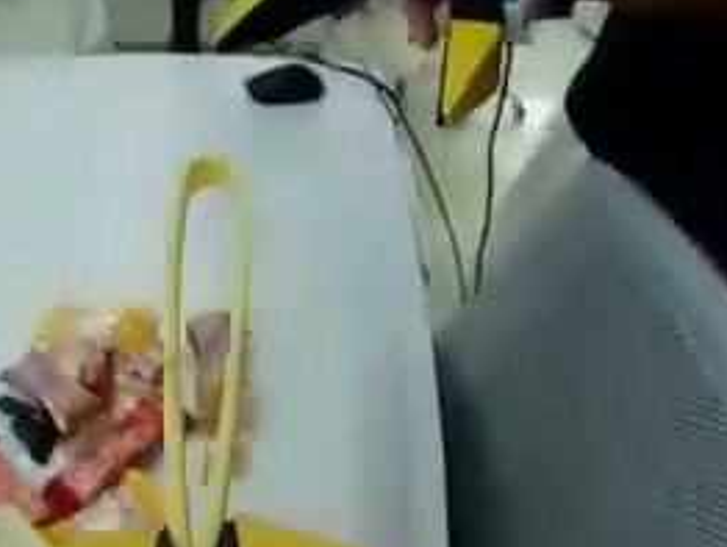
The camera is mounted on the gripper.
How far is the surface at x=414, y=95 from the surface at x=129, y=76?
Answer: The vector from the surface at x=414, y=95 to the surface at x=129, y=76 has a length of 2006 mm.
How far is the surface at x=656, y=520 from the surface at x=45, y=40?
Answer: The vector from the surface at x=656, y=520 to the surface at x=45, y=40 has a length of 3498 mm.
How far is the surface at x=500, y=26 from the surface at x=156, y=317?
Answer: The vector from the surface at x=500, y=26 to the surface at x=156, y=317 has a length of 287 mm.
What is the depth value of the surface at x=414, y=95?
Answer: The depth of the surface at x=414, y=95 is 2555 mm.
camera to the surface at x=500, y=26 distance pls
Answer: The distance between the camera and the surface at x=500, y=26 comes out to 264 mm.
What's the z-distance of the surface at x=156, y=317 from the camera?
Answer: In this image, the depth of the surface at x=156, y=317 is roughly 385 mm.
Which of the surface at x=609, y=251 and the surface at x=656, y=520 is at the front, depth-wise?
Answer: Measured from the camera, the closer of the surface at x=609, y=251 and the surface at x=656, y=520 is the surface at x=656, y=520.
